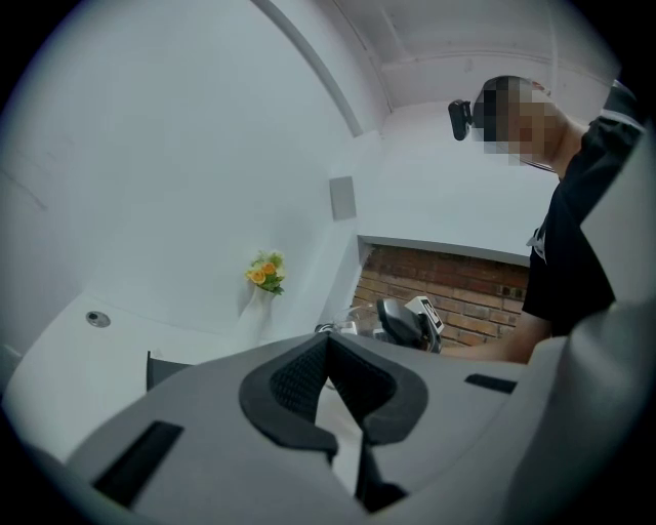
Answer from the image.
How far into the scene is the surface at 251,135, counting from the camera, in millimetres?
Somewhere near 426mm.

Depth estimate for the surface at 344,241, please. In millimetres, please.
Roughly 748mm from the viewpoint.

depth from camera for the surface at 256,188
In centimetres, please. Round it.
I'd estimate 49cm.

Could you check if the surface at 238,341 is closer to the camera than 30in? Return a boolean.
true

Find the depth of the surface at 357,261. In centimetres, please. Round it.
83cm or so.

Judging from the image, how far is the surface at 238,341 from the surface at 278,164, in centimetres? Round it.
It comes to 66cm.

